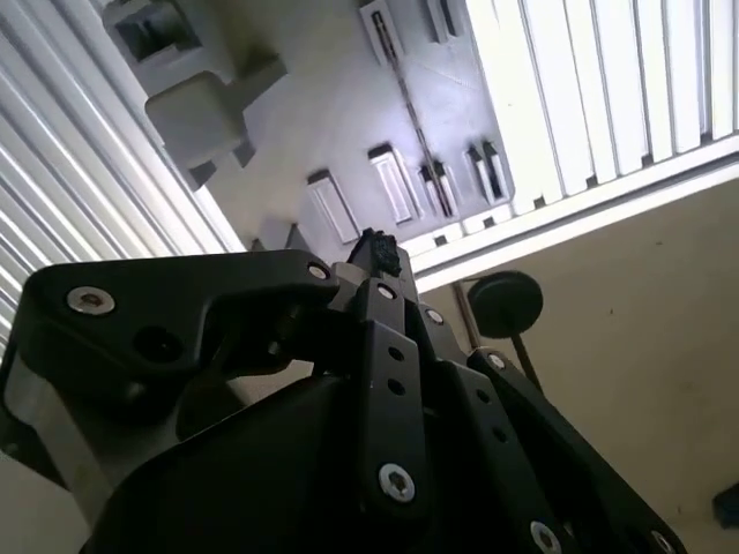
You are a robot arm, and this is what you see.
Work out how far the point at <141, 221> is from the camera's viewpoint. That's 351 mm.
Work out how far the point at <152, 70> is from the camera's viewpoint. That's 289 mm.
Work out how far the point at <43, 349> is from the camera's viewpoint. That's 64 mm.
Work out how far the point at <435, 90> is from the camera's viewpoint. That's 295 mm.
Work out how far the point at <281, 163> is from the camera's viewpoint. That's 321 mm.
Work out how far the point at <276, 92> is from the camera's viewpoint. That's 296 mm.
